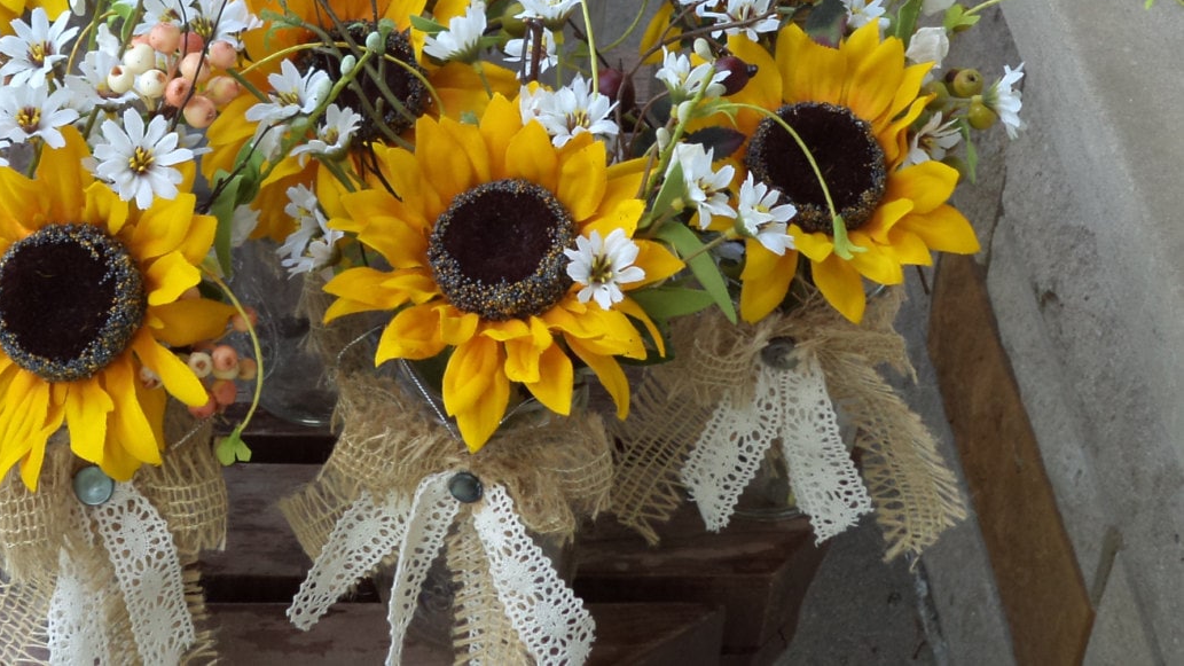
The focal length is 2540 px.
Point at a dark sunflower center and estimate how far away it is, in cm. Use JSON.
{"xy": [65, 302], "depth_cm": 91.4}
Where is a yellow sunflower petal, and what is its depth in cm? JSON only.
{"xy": [476, 390], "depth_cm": 90.6}
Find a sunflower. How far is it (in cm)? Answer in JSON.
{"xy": [500, 263], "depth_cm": 91.2}
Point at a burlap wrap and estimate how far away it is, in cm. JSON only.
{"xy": [851, 388], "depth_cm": 102.9}
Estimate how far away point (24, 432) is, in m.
0.912
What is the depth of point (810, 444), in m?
1.017
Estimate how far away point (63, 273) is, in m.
0.918
